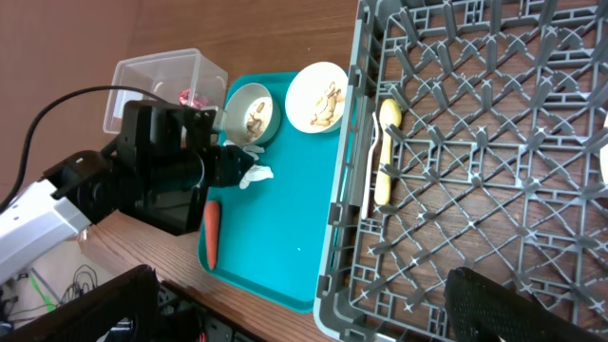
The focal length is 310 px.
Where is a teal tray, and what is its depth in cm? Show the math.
Location: (273, 226)
Endpoints: (253, 293), (288, 72)
Span in pixels = sqrt((288 - 253)**2 + (293 - 72)**2) = 224 px
Real span ~ 41.5 cm
Depth = focal length * real span / span in pixels = 310 * 41.5 / 224 = 57.4 cm
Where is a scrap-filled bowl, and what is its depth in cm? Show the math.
Location: (252, 107)
Endpoints: (252, 84), (252, 143)
Span in pixels = 143 - 84 = 59 px
Real span ~ 11.6 cm
Depth = focal length * real span / span in pixels = 310 * 11.6 / 59 = 60.9 cm
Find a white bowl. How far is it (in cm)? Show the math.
Location: (307, 114)
Endpoints: (310, 132), (320, 61)
Span in pixels = sqrt((320 - 310)**2 + (132 - 61)**2) = 72 px
Real span ~ 11.9 cm
Depth = focal length * real span / span in pixels = 310 * 11.9 / 72 = 51.2 cm
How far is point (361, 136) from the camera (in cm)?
44.4
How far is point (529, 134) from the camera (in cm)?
37.1
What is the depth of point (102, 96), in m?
0.906
